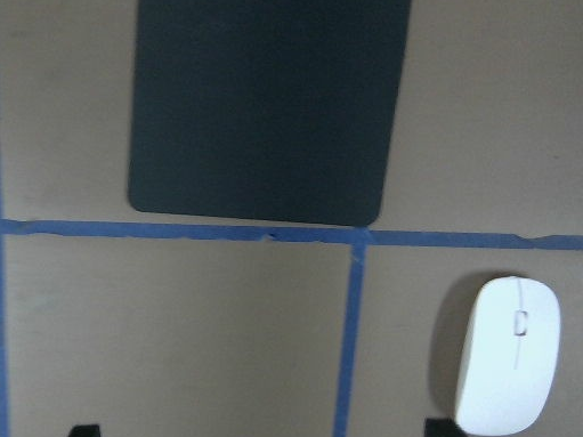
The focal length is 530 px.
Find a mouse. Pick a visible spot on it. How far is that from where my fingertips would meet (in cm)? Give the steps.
Where the fingertips would meet: pixel (259, 432), depth ≈ 16.0 cm
Mouse: pixel (512, 332), depth ≈ 33.2 cm
Ahead = object depth − fingertip depth = 33.2 − 16.0 = 17.2 cm
Right of the fingertips ≈ 17.2 cm
Down from the fingertips ≈ -0.1 cm
Total distance = √(ahead² + right² + down²) = √(17.2² + 17.2² + (-0.1)²) = 24.3 cm
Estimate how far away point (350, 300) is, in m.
0.35
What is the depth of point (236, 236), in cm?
34.6
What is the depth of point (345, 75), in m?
0.32
